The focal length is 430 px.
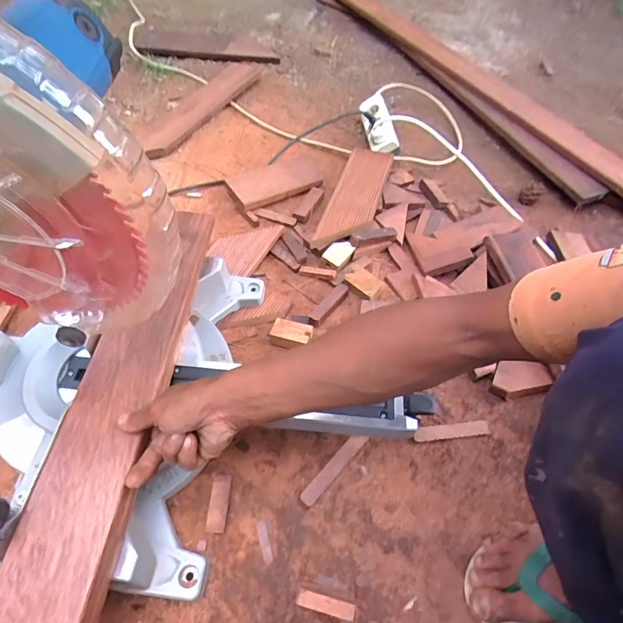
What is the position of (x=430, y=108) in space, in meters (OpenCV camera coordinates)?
(0.290, -0.495, 1.048)

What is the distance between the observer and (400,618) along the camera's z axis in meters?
0.48

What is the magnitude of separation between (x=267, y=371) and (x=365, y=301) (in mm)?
324

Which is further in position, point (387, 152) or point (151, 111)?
point (151, 111)

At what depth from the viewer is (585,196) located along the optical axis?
0.87 m

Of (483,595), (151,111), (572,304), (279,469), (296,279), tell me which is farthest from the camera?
(151,111)

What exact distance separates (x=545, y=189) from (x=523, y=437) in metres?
0.55

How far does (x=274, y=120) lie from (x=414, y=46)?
541 mm

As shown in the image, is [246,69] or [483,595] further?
[246,69]

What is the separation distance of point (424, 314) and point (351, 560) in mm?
320

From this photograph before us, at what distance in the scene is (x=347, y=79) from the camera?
46.24 inches

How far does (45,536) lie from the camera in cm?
39.9

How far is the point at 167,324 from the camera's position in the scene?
0.53m

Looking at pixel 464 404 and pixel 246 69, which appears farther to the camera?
pixel 246 69

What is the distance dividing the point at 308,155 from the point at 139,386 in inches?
26.03

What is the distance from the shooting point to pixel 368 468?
1.859 feet

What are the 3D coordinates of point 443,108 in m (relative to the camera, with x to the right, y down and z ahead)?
(0.310, -0.479, 1.011)

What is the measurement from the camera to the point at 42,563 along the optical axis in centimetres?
38.5

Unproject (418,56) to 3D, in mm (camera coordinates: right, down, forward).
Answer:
(304, -725, 1218)

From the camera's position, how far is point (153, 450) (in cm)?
45.2

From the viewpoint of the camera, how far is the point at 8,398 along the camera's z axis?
1.700ft

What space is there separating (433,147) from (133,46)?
0.88 m

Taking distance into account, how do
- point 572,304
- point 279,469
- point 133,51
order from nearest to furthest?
point 572,304 < point 279,469 < point 133,51
